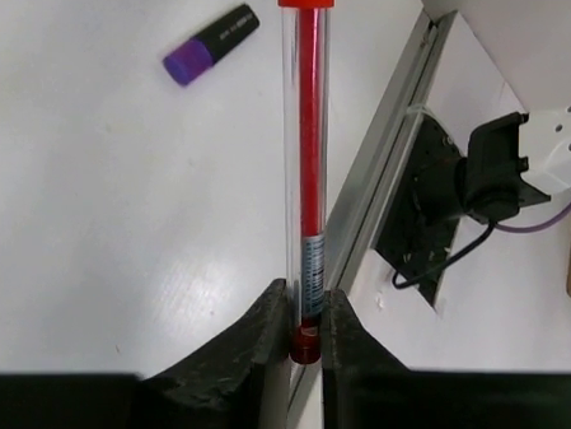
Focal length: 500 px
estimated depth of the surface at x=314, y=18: 9.7 centimetres.
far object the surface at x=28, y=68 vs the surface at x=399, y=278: The surface at x=399, y=278.
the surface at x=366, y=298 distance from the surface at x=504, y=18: 44.9 centimetres.
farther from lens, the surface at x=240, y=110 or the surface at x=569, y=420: The surface at x=240, y=110.
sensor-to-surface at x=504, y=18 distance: 66.3 centimetres.
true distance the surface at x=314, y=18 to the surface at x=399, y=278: 44.1 centimetres.
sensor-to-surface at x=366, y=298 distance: 47.8 centimetres.
